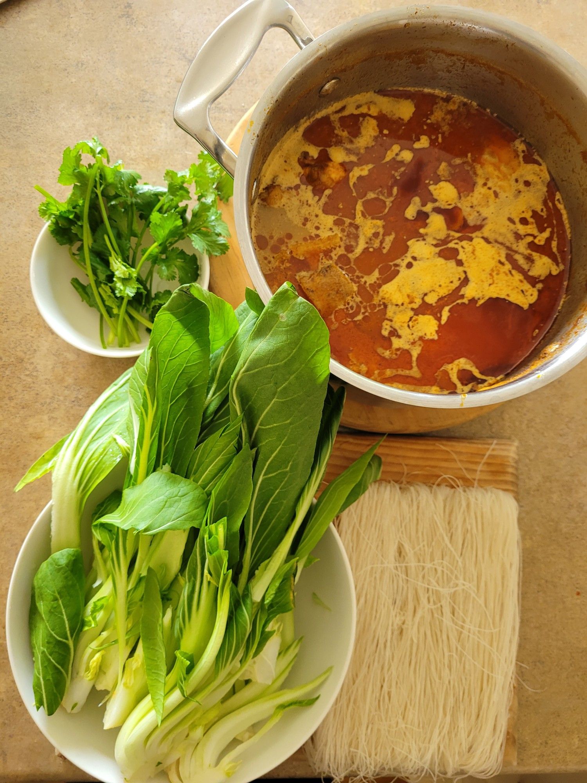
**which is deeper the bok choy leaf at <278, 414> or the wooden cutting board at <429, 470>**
wooden cutting board

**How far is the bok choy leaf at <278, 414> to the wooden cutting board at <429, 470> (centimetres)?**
20.1

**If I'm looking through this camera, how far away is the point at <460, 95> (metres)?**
0.649

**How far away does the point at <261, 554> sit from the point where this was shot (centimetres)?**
54.5

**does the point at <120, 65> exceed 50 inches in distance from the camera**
nope

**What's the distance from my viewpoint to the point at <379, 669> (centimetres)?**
64.3

